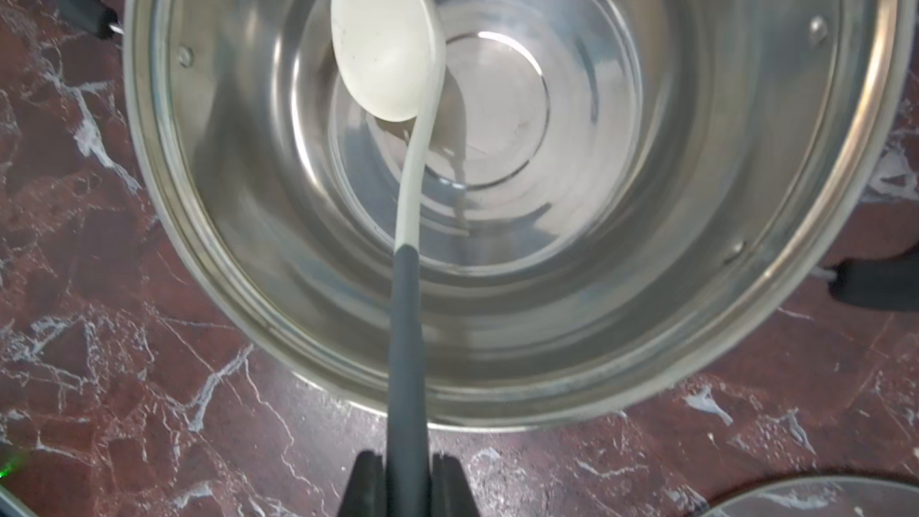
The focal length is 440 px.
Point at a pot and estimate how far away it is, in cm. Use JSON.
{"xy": [748, 12], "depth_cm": 16.3}
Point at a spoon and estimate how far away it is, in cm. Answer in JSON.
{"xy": [385, 39], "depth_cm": 21.7}
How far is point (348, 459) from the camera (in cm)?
27.8
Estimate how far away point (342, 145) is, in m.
0.276
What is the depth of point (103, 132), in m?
0.314
